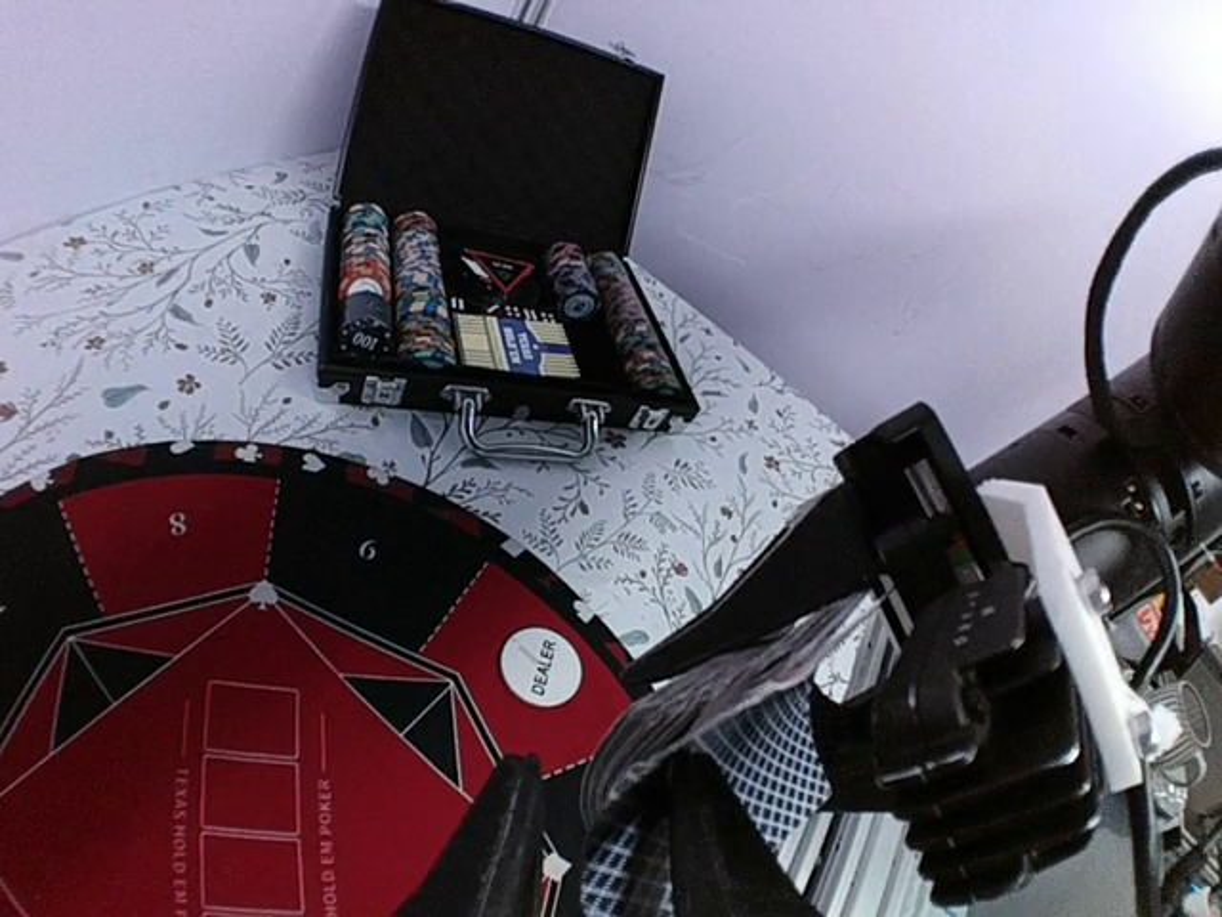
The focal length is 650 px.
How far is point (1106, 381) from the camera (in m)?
0.123
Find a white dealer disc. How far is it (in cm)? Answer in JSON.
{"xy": [543, 667], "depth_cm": 34.6}
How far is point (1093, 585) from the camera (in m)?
0.070
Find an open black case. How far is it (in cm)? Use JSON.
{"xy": [501, 287], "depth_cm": 53.0}
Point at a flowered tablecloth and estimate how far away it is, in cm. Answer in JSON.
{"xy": [172, 287], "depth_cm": 40.0}
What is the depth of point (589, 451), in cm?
46.9
